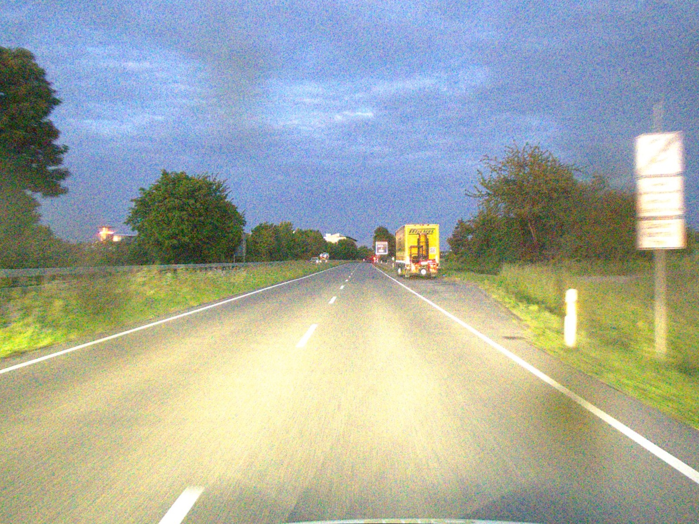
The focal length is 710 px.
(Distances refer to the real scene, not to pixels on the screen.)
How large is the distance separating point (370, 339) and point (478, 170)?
45.1m

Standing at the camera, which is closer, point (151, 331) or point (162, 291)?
point (151, 331)

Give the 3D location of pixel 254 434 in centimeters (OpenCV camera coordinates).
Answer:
(-85, 147, 634)

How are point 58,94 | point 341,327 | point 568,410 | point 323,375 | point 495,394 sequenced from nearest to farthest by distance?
point 568,410, point 495,394, point 323,375, point 341,327, point 58,94

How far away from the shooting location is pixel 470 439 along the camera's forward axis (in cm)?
613

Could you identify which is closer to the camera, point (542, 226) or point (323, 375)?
point (323, 375)

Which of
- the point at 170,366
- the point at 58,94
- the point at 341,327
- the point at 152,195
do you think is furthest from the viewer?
the point at 152,195

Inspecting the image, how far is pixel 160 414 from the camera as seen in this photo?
706 cm

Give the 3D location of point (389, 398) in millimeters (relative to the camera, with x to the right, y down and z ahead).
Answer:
(444, 1450, 7884)

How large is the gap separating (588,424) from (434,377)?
9.49 ft

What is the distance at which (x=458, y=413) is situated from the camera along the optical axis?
7109mm

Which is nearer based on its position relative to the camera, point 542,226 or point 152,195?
point 542,226

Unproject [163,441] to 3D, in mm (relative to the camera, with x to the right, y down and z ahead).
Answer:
(-1578, 1448, 6072)

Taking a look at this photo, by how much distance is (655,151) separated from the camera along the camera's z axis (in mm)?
10578

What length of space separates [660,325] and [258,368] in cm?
728

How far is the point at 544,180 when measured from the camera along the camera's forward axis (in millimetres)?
53275

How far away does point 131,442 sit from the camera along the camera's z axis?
19.7 ft

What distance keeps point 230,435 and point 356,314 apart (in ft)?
44.9

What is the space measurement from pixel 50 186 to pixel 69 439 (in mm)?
36254

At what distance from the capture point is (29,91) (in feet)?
117

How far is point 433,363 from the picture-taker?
1049cm

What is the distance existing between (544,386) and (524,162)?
49.4m

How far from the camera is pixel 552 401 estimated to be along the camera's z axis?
762 centimetres
